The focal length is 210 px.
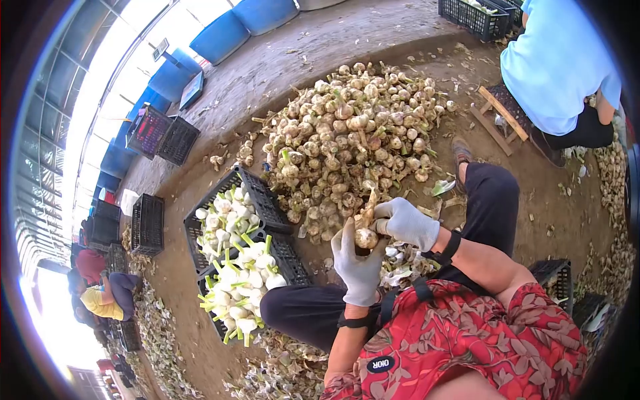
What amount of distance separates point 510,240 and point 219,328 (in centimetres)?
94.8

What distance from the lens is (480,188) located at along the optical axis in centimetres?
35.2

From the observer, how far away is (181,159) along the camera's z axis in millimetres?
1041

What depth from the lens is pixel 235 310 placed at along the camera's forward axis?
53.5 cm

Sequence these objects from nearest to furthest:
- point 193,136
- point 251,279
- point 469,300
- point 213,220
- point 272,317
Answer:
point 469,300 → point 272,317 → point 251,279 → point 213,220 → point 193,136

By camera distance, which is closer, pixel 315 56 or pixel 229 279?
pixel 229 279

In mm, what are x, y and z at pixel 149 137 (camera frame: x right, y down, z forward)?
(-1022, -333, 803)

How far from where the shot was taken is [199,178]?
1.113 meters

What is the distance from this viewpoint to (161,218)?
106.8 cm

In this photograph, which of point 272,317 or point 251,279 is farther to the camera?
point 251,279

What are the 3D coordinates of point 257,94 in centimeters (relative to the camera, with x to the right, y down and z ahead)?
(-40.6, -57.7, 101.9)

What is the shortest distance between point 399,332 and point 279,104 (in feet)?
3.512

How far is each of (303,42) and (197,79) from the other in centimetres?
101.8

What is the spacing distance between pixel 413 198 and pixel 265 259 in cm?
55.8

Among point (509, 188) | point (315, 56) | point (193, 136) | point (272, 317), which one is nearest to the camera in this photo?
point (509, 188)

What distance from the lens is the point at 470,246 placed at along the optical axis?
0.878 ft

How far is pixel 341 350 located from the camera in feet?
1.020

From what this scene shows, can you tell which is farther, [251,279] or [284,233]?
[284,233]

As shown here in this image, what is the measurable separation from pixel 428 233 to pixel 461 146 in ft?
1.845

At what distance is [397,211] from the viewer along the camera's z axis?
1.046 ft

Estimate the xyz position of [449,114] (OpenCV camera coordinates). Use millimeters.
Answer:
(542, -366, 747)

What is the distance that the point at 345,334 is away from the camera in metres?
0.322

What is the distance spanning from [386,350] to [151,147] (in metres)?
1.360
